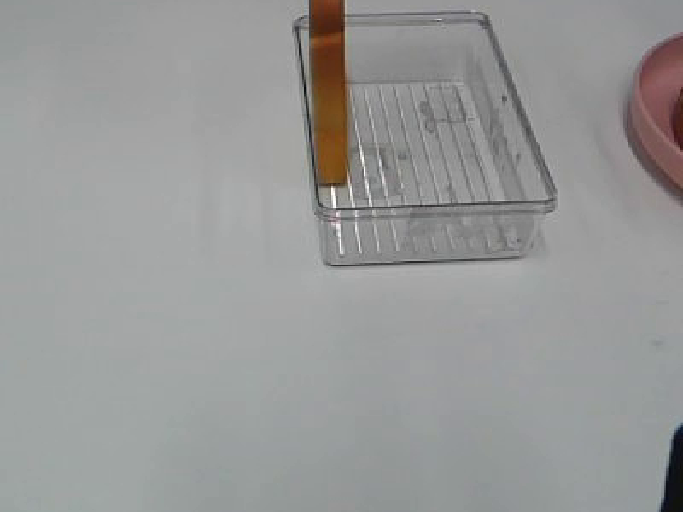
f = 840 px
Which of point [547, 45] and point [636, 487] is the camera farther from?
Answer:
Point [547, 45]
Find the distance between point [530, 389] and the camera.
Answer:
About 42.8 cm
From where this photo was taken, how far away is point [205, 463]?
Answer:
About 38.9 cm
Which sits in front relative to the camera, point [477, 494] or point [234, 23]?
Answer:
Point [477, 494]
Tell me the distance from the viewpoint to point [634, 190].
Answer:
About 53.7 cm
Q: distance between point [205, 463] and point [547, 45]?
Answer:
About 41.9 cm
